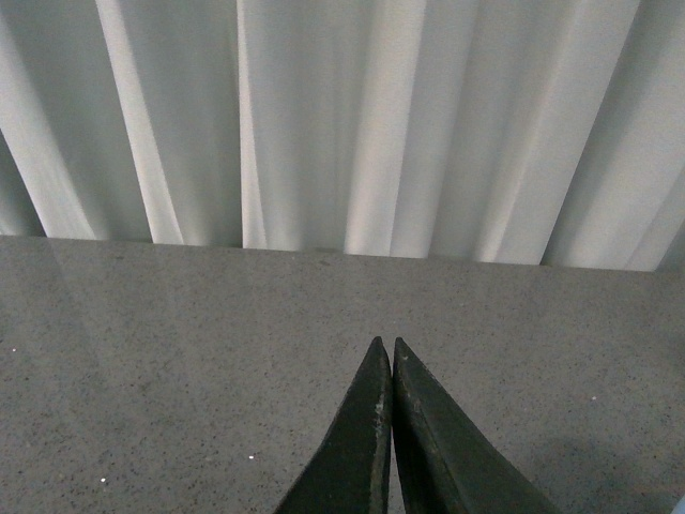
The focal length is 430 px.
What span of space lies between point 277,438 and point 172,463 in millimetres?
86

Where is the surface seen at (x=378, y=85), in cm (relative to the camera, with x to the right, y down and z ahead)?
(4.1, -20.0, 48.0)

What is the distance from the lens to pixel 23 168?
55.8cm

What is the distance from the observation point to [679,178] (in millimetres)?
529

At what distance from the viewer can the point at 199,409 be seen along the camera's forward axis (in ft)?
1.278

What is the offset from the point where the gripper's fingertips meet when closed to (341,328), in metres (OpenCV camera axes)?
(-0.009, 0.053, 0.389)

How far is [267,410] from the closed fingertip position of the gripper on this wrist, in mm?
323

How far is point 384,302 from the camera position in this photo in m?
0.534

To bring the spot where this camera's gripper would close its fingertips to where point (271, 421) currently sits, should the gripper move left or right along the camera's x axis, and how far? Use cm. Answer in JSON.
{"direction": "left", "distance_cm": 7.3}

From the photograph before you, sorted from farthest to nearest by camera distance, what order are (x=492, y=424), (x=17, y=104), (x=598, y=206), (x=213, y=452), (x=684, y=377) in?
1. (x=598, y=206)
2. (x=17, y=104)
3. (x=684, y=377)
4. (x=492, y=424)
5. (x=213, y=452)

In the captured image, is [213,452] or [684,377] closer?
[213,452]

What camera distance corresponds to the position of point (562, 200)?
55.2cm

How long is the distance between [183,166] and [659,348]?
61.2 cm

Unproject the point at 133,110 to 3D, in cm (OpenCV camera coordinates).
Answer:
(-24.0, -17.5, 48.6)

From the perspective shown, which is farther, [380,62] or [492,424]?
[380,62]

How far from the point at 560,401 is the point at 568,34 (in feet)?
1.211

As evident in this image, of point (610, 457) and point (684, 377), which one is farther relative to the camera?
point (684, 377)

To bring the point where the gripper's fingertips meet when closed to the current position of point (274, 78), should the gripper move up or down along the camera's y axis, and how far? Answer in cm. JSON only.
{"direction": "up", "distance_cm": 22.7}

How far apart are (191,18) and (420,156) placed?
301 millimetres

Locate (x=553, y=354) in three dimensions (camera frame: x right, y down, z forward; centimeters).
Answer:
(23.3, 10.1, 46.9)

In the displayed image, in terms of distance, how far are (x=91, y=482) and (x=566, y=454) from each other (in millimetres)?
393

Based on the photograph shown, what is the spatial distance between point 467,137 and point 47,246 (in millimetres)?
596

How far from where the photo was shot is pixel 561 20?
0.435 meters

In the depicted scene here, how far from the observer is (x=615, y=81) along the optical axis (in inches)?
18.94

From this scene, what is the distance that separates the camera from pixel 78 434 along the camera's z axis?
36.4cm

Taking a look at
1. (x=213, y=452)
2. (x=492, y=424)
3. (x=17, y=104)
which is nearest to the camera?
(x=213, y=452)

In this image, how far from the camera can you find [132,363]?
0.432 m
